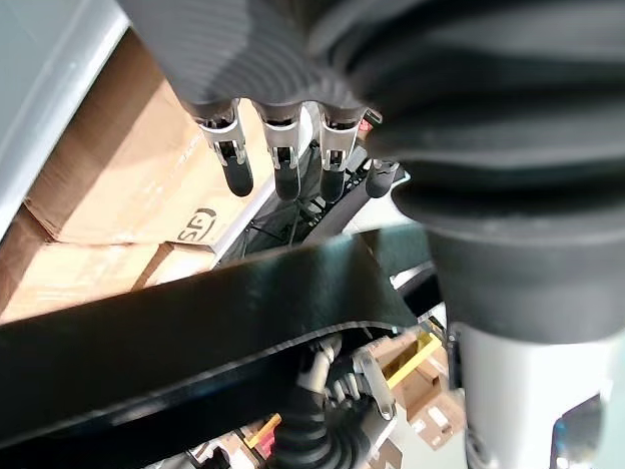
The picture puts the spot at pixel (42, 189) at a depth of 12.4 inches.
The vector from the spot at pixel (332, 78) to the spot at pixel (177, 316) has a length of 4.8 inches.
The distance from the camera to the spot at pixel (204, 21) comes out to 2.3 inches.
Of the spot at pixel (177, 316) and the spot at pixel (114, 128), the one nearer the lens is the spot at pixel (177, 316).
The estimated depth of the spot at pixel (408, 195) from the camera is 2.5 inches.
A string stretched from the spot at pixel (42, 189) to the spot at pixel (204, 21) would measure 14.2 inches.
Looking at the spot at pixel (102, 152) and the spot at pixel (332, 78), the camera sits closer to the spot at pixel (332, 78).
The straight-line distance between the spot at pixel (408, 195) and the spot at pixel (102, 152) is 13.3 inches.
